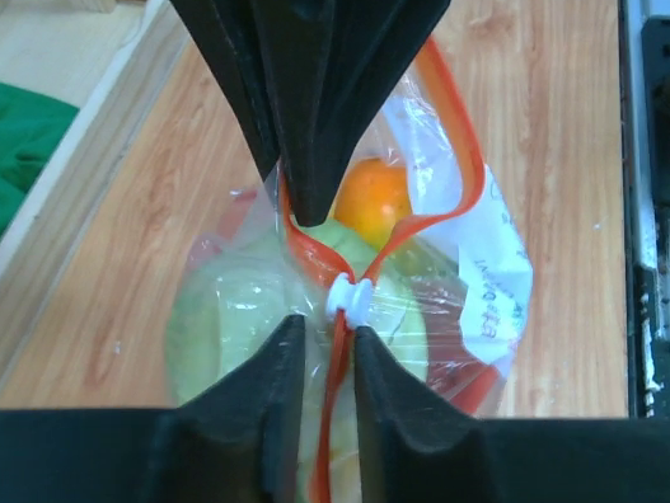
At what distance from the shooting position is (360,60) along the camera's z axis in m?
0.124

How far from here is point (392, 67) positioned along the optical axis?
0.140 metres

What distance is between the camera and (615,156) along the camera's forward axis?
1.308 feet

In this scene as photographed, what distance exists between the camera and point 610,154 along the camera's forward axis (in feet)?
1.311

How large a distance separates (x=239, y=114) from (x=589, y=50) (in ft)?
1.431

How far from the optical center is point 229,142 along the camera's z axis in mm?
436

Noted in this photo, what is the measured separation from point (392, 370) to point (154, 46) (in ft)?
1.448

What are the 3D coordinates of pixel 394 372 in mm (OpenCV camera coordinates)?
(12, 25, 101)

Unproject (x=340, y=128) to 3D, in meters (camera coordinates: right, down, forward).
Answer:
(0.001, -0.033, 0.137)

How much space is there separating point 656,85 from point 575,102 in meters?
0.064

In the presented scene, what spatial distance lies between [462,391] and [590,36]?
425 mm

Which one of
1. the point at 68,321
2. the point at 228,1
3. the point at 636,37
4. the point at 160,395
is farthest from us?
the point at 636,37

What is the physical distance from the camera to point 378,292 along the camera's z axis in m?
0.163

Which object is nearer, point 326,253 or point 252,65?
point 252,65

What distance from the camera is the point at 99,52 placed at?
1.627 ft

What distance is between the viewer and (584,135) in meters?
0.410

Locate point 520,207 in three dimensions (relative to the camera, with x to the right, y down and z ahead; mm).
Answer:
(143, -33, 384)

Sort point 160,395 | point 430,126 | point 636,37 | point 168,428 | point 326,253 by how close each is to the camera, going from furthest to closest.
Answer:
point 636,37 > point 160,395 > point 430,126 > point 326,253 > point 168,428

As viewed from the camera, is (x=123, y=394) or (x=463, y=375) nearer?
(x=463, y=375)

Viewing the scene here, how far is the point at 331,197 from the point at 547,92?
1.176 feet

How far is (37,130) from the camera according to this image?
0.401 meters

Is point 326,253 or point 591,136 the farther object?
point 591,136

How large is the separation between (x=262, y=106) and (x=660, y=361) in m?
0.326
